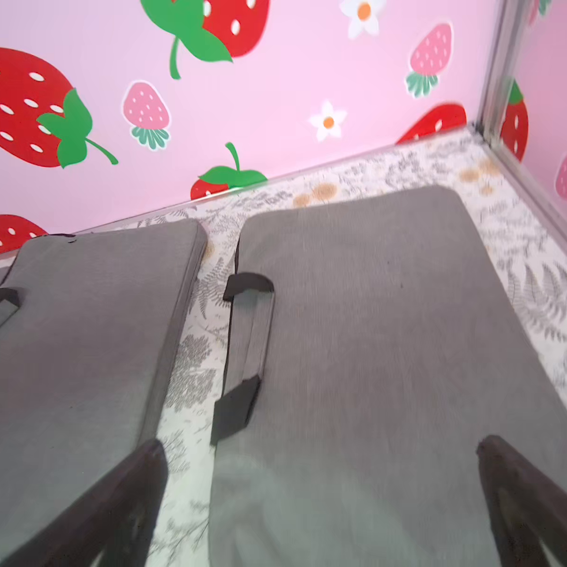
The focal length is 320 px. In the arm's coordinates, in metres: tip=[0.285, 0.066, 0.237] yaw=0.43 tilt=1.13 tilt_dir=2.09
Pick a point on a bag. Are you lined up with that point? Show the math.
Bag: at (387, 344)
Spot straight below the gripper: (372, 513)
Offset right in the picture ~ 0.027 m
Offset up in the picture ~ 0.133 m
Picture right, in the arm's axes = (cos(yaw), sin(yaw)) = (cos(0.43), sin(0.43)) = (0.909, 0.417)
Picture up, in the arm's axes = (-sin(yaw), cos(yaw)) = (-0.417, 0.909)
Move = offset right * picture right + offset up * picture up = 0.027 * (0.909, 0.417) + 0.133 * (-0.417, 0.909) = (-0.031, 0.132) m
Goal = tip + move = (0.285, 0.066) + (-0.031, 0.132) = (0.254, 0.198) m
Distance to move = sqrt((-0.031)**2 + 0.132**2) = 0.136 m
Lined up (within 0.02 m)? 0.136 >= 0.02, so no
